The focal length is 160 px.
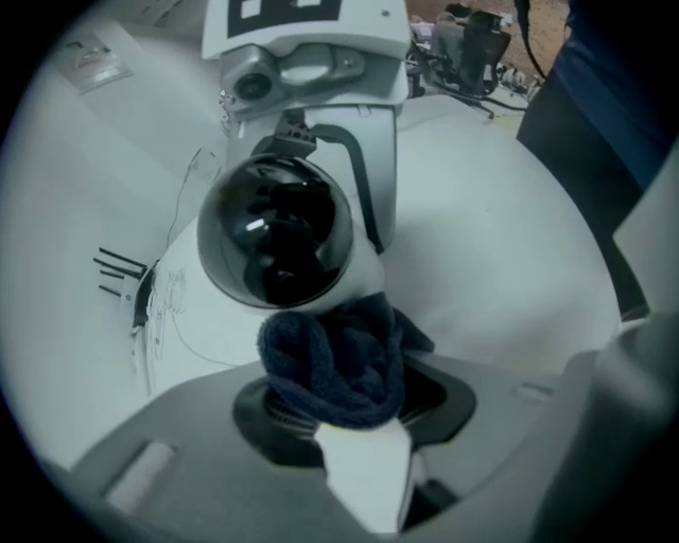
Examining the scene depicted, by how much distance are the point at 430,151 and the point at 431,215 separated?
0.095 m

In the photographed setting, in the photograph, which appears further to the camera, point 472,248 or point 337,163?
point 337,163

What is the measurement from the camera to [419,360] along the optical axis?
7.7 centimetres

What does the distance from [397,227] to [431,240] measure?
31mm

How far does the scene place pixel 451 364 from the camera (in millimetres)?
66

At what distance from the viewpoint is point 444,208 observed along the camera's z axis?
127 millimetres

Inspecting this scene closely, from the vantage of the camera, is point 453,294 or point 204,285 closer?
point 453,294

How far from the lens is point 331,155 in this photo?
0.633 ft

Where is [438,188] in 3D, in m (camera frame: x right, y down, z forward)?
(0.092, -0.079, 0.133)

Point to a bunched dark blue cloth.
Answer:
(331, 363)

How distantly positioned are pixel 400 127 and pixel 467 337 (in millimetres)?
259

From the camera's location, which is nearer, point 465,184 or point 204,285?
point 465,184

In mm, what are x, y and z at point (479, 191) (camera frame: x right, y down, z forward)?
(131, -75, 120)

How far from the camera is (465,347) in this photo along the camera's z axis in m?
0.092

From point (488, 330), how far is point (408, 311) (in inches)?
2.50

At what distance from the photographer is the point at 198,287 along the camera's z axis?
0.682 feet

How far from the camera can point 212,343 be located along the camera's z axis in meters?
0.166

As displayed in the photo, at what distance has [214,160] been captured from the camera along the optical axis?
78.6 cm
